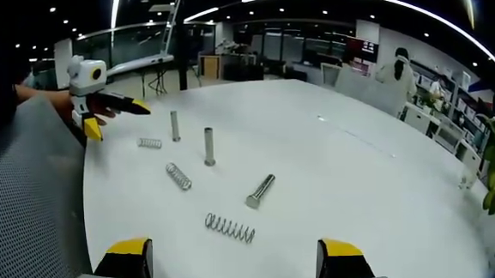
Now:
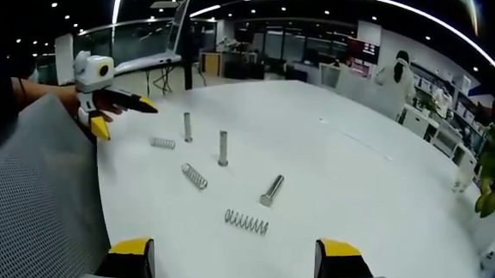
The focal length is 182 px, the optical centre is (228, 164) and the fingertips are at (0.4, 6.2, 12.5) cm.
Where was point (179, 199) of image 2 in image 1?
[161, 201]
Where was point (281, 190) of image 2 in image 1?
[271, 189]
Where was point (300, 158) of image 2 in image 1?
[295, 155]
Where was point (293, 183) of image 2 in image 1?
[286, 181]
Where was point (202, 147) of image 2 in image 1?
[190, 146]
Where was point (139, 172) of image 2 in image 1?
[124, 173]
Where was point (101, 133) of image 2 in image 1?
[94, 134]
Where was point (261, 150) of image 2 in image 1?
[252, 148]
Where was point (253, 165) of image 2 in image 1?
[242, 164]
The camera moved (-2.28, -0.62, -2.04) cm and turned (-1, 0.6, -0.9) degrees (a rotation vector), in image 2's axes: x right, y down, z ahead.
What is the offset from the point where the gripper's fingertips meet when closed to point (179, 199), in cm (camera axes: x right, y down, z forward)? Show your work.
Match in image 1: (161, 201)
Lens distortion: too large to triangulate
Depth by eye ~ 24.4 cm
Right of the camera ~ -6.7 cm
Down from the camera ~ 4.9 cm
From the fingertips = (right, down, depth) - fingertips = (-6.7, 4.9, 24.4) - (0.4, 6.2, 12.5) = (-7.1, -1.3, 11.9) cm
Is that point where the fingertips would close? no
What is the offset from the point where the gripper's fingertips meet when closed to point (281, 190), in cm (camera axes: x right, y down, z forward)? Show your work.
Match in image 1: (271, 189)
Lens distortion: small
Corrected for the turn = (271, 189) rotated by (1, -0.6, 0.9) degrees = (269, 186)
Shift in x = 269 - 281 = -12 px
Pixels from centre = 269 - 228 = 41 px
Depth = (focal length * move right - pixels from centre * move ahead) / shift = (182 * (-2.28) - 41 * (-2.04)) / (-12) = (-414.96 - (-83.64)) / (-12) = -331.32 / (-12) = 27.6 cm
Right of the camera ~ 8.4 cm
Down from the camera ~ 4.1 cm
From the fingertips = (right, down, depth) - fingertips = (8.4, 4.1, 27.6) - (0.4, 6.2, 12.5) = (8.0, -2.1, 15.1) cm
Is that point where the fingertips would close? no
